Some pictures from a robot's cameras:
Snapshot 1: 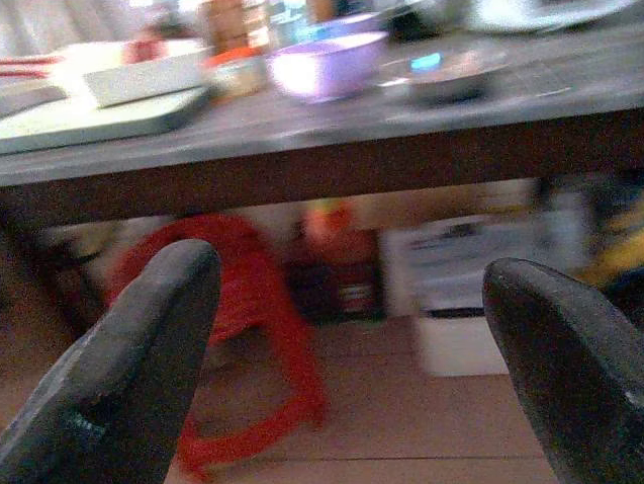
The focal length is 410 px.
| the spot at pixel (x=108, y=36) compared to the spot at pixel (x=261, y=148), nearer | the spot at pixel (x=261, y=148) |
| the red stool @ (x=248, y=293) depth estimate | 735 millimetres |
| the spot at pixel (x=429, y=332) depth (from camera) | 906 millimetres |
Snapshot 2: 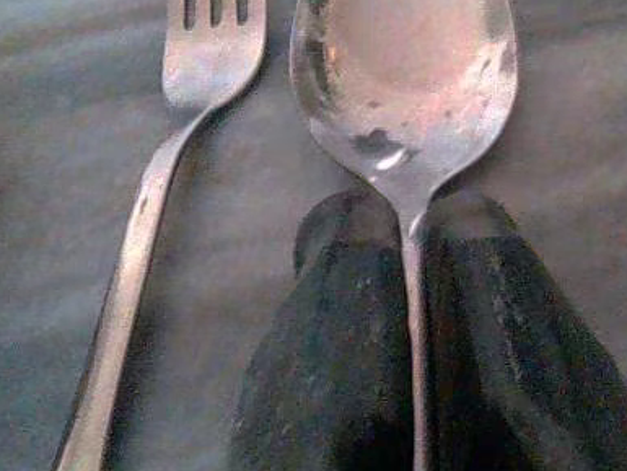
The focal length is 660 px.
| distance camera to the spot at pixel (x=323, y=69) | 119 millimetres |
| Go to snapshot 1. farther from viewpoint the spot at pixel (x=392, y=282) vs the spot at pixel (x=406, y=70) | the spot at pixel (x=392, y=282) |
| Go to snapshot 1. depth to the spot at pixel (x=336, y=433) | 924 millimetres |
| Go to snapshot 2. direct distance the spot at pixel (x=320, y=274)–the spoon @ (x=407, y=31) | 56 millimetres |
